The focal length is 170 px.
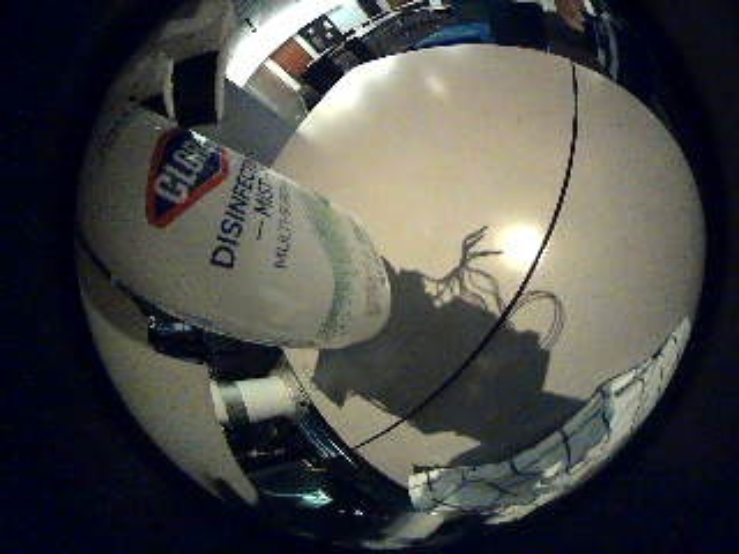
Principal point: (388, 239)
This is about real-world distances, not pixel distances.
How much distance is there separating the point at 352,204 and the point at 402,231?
10.5 cm

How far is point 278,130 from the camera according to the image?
4.406ft

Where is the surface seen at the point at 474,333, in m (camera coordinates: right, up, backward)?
(0.077, -0.093, -0.136)

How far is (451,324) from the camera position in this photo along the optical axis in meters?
0.149

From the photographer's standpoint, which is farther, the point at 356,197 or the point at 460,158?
the point at 356,197

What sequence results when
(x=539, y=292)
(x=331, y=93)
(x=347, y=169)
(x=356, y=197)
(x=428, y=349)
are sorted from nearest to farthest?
(x=539, y=292), (x=428, y=349), (x=356, y=197), (x=347, y=169), (x=331, y=93)

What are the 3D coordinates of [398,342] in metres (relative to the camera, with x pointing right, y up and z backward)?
(0.008, -0.117, -0.166)

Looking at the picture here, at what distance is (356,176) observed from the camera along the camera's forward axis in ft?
0.941

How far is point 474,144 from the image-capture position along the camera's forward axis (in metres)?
0.200

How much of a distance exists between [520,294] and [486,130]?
0.208m

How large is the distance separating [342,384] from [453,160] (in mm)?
325

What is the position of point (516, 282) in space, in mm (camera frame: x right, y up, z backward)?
(114, -46, -134)

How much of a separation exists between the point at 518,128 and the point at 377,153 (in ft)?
0.724

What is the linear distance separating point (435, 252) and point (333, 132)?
0.404m

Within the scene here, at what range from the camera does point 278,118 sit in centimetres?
126.7

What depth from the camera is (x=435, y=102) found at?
0.865ft

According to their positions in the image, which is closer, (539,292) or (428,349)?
(539,292)

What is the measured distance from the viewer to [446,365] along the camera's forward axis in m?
0.136

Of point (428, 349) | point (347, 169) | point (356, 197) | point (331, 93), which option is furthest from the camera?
point (331, 93)

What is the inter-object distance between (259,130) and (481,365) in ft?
6.653

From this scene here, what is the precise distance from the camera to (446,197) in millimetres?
196

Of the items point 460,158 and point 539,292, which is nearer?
point 539,292

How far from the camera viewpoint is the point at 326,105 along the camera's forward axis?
21.01 inches
